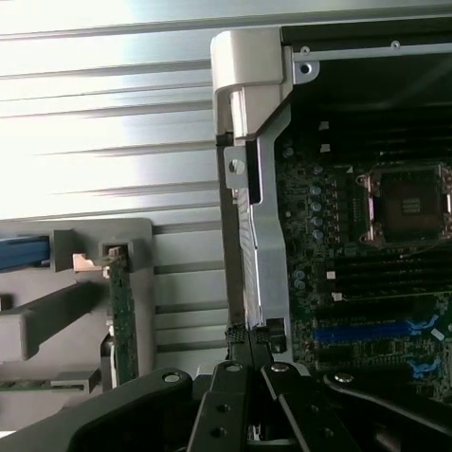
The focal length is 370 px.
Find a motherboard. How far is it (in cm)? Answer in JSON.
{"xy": [406, 217], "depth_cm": 35.2}
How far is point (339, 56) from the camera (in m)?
0.20
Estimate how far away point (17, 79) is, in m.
0.36
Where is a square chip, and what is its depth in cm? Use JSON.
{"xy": [410, 199], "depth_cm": 35.2}
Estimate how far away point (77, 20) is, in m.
0.36
